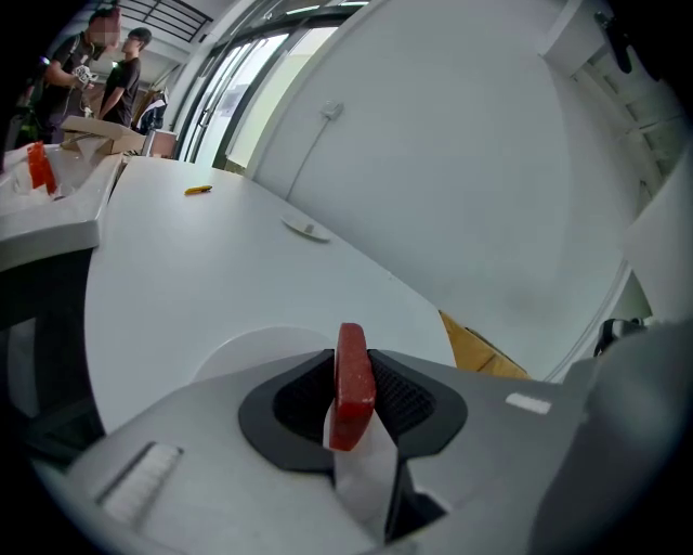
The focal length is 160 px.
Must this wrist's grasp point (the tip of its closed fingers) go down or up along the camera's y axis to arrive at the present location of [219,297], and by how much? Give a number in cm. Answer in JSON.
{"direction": "up", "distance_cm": 2.9}

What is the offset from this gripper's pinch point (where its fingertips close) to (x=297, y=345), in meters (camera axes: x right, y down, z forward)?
(-0.052, 0.009, 0.022)

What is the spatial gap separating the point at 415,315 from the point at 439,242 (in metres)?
0.38

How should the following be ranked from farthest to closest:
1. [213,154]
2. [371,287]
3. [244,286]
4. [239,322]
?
[213,154] → [371,287] → [244,286] → [239,322]

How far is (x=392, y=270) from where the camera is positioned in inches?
26.05

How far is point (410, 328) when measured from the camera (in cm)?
28.7

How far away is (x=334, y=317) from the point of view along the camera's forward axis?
0.21 metres

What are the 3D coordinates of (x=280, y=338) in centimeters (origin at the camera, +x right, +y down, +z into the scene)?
(-5.6, 5.6, 12.7)

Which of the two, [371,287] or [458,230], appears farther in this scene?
[458,230]

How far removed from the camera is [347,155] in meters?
0.61

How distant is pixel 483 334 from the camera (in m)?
0.58

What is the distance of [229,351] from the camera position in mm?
94

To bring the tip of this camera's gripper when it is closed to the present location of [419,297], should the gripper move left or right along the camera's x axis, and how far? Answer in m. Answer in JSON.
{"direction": "right", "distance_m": 0.214}

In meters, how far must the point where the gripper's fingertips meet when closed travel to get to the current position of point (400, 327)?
0.19

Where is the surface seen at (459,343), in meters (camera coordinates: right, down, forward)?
(0.459, 0.289, 0.564)

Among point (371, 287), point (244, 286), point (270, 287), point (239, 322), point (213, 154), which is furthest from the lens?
point (213, 154)

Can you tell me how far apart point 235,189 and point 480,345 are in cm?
111.0

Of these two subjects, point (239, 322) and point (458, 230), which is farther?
point (458, 230)

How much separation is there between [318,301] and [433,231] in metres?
0.55

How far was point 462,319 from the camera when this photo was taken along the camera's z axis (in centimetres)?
59.9

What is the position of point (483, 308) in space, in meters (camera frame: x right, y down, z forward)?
(0.570, 0.150, 0.564)

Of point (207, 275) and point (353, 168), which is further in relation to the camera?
point (353, 168)

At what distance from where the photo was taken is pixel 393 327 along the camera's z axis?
0.26 metres

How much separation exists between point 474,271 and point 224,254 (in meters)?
0.76

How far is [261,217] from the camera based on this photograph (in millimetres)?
357

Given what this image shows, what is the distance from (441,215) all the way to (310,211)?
21.99 inches

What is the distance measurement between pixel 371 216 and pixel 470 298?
1.740ft
